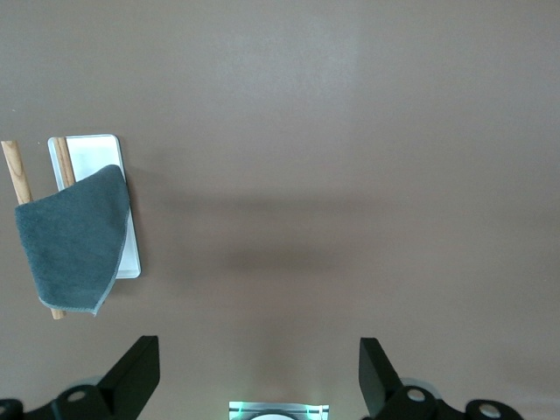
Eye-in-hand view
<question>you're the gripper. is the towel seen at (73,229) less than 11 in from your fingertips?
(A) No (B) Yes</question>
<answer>A</answer>
